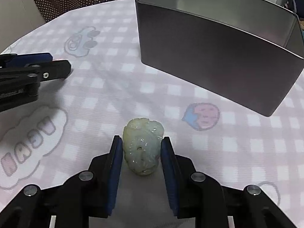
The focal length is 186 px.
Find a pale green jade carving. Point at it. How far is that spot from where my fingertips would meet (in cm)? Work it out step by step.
Where the fingertips would meet: at (142, 147), depth ≈ 12.9 cm
Pale green jade carving: at (141, 149), depth ≈ 11.5 cm
Ahead = object depth - fingertip depth = 11.5 - 12.9 = -1.4 cm
Right of the fingertips ≈ -0.1 cm
Down from the fingertips ≈ -0.2 cm
Total distance = sqrt(ahead^2 + right^2 + down^2) = sqrt((-1.4)^2 + (-0.1)^2 + (-0.2)^2) = 1.4 cm
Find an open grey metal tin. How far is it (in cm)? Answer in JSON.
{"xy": [219, 56], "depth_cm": 13.0}
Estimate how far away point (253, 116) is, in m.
0.140
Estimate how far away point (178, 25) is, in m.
0.132
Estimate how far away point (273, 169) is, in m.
0.108
